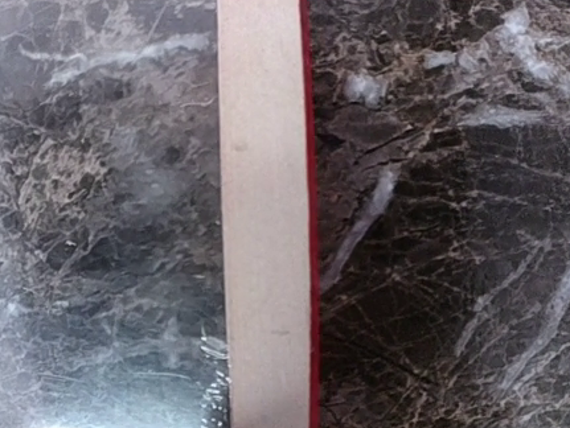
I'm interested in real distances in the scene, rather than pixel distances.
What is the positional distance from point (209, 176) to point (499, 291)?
0.238 feet

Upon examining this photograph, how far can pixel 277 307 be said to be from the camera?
0.08 metres

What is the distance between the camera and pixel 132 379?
0.354 feet

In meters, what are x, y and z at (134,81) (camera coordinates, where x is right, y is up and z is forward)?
(-0.038, 0.035, 0.109)

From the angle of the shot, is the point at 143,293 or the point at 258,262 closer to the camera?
the point at 258,262

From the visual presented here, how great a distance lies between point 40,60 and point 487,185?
12.3 cm

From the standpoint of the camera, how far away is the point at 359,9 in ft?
0.33

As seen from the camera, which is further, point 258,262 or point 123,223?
point 123,223

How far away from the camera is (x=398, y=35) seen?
0.327 feet

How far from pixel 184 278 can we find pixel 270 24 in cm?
6.1

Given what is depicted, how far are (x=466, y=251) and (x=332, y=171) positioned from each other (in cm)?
3.5

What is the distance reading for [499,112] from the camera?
9.6cm

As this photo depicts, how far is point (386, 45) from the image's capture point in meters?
0.10

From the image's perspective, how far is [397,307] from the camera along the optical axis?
9.9 cm

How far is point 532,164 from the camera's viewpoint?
0.10m

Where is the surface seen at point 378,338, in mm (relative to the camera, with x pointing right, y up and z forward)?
(22, -28, 100)

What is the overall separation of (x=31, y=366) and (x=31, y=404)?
13 millimetres

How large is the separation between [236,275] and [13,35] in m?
0.10

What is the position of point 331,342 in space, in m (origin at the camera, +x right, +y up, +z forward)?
(0.011, -0.029, 0.101)

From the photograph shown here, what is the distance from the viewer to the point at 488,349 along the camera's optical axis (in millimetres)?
96
